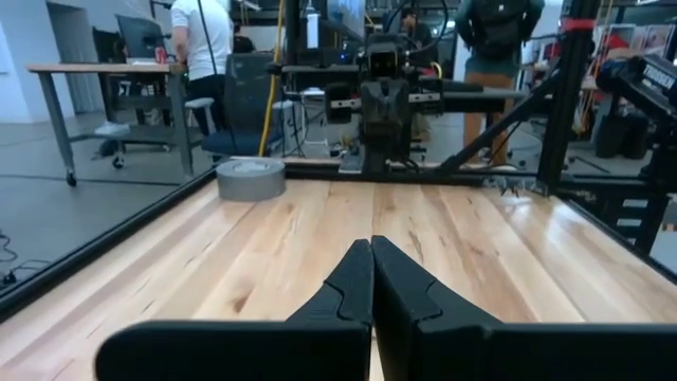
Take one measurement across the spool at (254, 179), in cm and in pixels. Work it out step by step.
Actual size ≈ 13.3 cm
Opposite edges: (217, 179), (285, 179)
Apparent size = 285 − 217 = 68 px
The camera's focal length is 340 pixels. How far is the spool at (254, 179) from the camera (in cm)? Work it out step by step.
Depth = focal length × actual size ÷ apparent size = 340 × 13.3 ÷ 68 = 66.5 cm
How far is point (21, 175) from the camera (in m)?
2.912
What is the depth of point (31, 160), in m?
3.274
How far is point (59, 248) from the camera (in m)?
1.895
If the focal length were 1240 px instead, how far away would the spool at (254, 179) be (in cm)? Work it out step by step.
Depth = focal length × actual size ÷ apparent size = 1240 × 13.3 ÷ 68 = 242.5 cm
